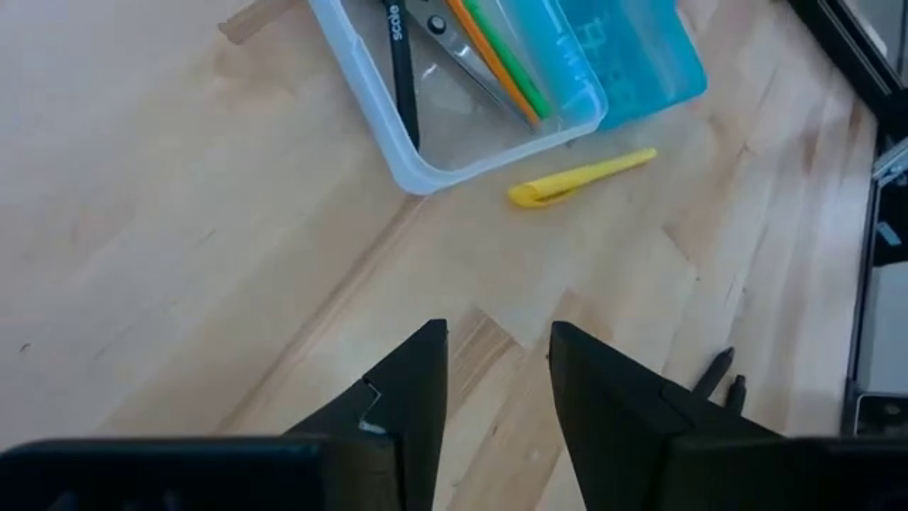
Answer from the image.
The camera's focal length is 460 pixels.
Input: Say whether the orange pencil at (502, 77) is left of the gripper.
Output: no
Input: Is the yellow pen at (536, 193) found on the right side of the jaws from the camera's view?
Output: yes
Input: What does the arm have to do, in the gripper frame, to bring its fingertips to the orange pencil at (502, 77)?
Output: 1.5 cm to the right, 6.5 cm up and 19.2 cm forward
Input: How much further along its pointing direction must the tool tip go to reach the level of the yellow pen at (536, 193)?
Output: 17.2 cm
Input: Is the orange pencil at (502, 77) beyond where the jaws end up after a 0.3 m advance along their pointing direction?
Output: no
